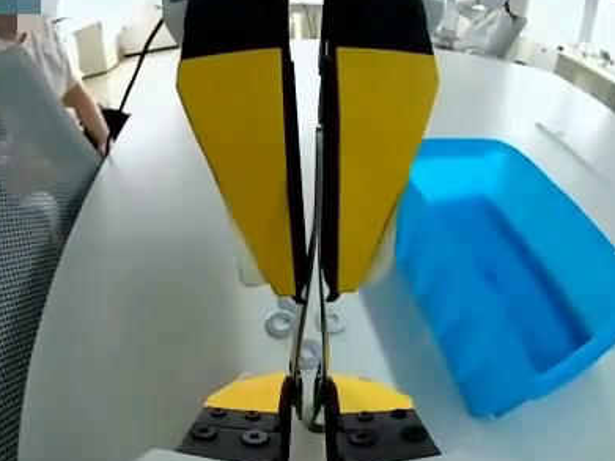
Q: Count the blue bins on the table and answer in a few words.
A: One blue bin
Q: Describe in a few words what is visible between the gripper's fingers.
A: Something thin, shiny and metallic
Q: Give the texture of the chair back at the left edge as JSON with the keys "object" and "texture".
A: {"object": "chair back", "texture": "mesh"}
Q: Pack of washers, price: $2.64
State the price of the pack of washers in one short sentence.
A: The pack of washers costs $2.64.
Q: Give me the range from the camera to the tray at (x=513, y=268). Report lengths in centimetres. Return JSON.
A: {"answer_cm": 19.0}
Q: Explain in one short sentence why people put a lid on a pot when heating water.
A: A lid traps heat and steam, so the water heats up faster.
